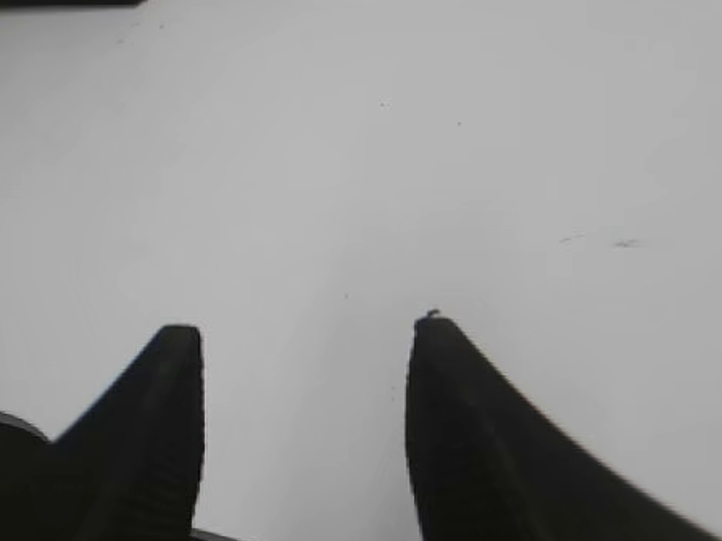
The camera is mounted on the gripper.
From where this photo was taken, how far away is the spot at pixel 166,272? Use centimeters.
35.6 centimeters
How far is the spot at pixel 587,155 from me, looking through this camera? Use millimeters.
407 millimeters
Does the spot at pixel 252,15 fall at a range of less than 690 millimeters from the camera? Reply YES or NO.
YES
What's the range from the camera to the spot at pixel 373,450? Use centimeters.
32.5 centimeters
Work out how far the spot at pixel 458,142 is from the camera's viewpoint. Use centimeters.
40.5 centimeters
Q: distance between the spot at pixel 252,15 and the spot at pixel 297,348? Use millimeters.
204 millimeters
